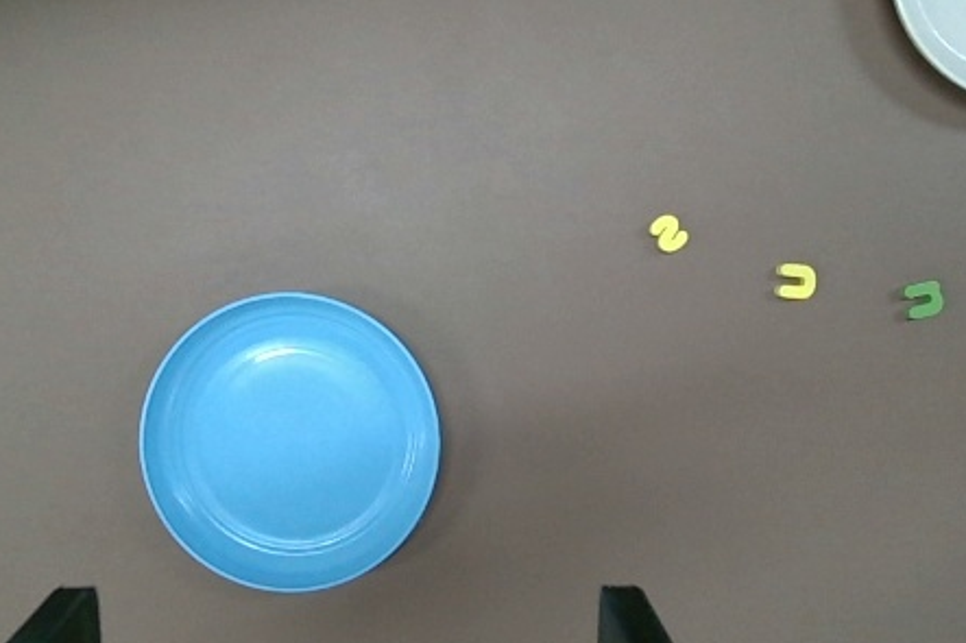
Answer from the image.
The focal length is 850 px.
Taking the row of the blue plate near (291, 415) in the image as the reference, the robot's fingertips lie below it.
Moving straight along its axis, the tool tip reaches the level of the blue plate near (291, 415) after 0.403 meters.
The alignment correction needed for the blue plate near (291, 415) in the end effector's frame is 0.068 meters to the left and 0.062 meters down.
